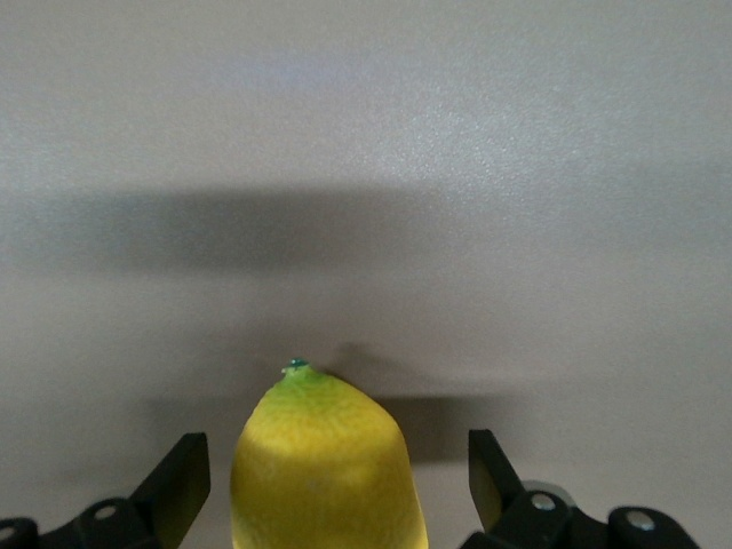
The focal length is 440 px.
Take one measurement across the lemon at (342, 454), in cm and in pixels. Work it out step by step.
Actual span ≈ 5.3 cm
Edges: (236, 454), (406, 454)
Span in the image = 406 − 236 = 170 px
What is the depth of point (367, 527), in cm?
12.1
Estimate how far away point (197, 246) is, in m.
0.16
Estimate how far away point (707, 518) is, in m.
0.18
